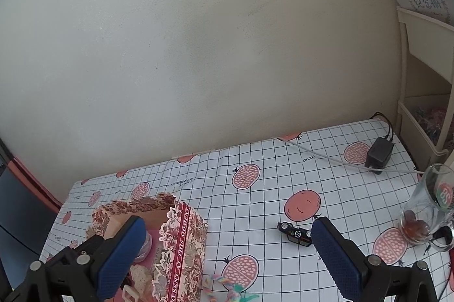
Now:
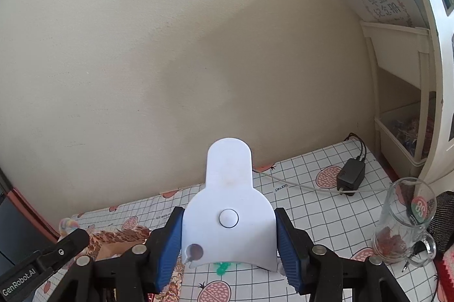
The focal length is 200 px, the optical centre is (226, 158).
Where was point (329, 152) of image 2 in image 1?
[356, 128]
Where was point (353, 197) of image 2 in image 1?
[381, 176]
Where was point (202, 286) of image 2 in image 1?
[227, 261]
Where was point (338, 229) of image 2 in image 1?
[367, 206]
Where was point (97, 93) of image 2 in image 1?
[110, 49]
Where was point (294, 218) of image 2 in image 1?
[324, 191]
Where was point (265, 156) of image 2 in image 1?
[290, 124]
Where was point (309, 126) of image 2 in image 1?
[337, 99]
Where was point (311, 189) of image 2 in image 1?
[339, 163]
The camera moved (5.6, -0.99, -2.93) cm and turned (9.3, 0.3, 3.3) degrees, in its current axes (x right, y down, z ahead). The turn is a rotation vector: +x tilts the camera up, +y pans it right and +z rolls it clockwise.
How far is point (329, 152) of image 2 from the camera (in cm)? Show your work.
Match in image 1: (356, 128)
Lens distortion: too large to triangulate
Estimated depth ~ 44.9 cm
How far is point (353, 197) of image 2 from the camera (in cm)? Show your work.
Match in image 1: (381, 176)
Lens distortion: too large to triangulate
Estimated depth ~ 32.7 cm
